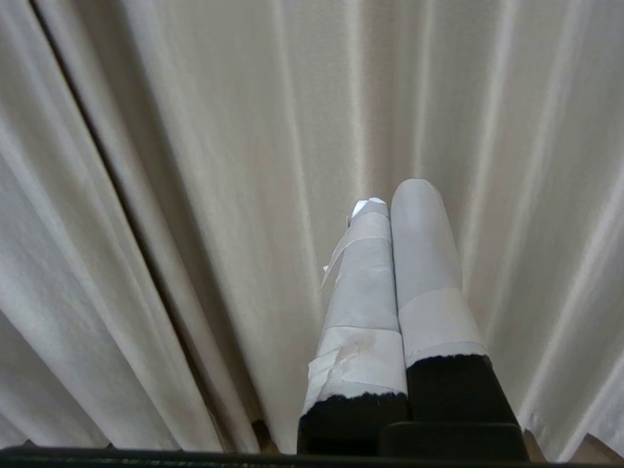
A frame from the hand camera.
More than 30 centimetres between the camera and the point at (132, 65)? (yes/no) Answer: Yes
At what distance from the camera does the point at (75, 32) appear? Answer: About 45.9 centimetres
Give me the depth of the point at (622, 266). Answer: About 58.6 centimetres
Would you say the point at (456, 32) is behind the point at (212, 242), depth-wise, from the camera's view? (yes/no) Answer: No
